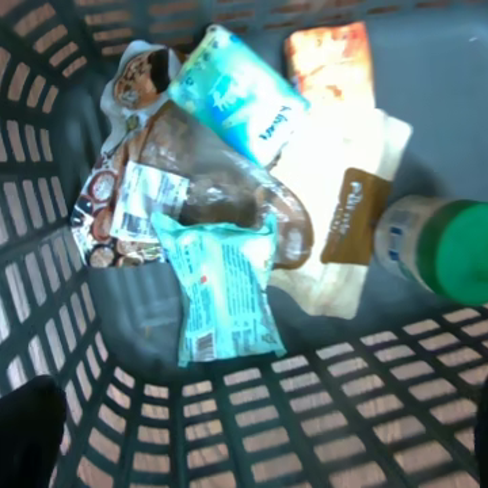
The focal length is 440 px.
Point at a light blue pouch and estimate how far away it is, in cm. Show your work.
Position in the image: (246, 100)
Edges: (189, 56), (290, 136)
Span in pixels = sqrt((290 - 189)^2 + (136 - 56)^2) = 129 px
Actual span: about 7.5 cm
Depth = focal length * actual span / span in pixels = 440 * 7.5 / 129 = 25.6 cm
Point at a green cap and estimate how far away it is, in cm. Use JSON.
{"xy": [462, 247], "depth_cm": 27.0}
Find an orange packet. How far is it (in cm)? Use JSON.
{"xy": [330, 61], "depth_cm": 29.1}
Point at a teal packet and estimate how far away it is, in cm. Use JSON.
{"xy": [224, 283], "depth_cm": 27.9}
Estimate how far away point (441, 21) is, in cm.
32.6
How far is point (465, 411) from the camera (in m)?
0.254
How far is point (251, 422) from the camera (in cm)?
27.5
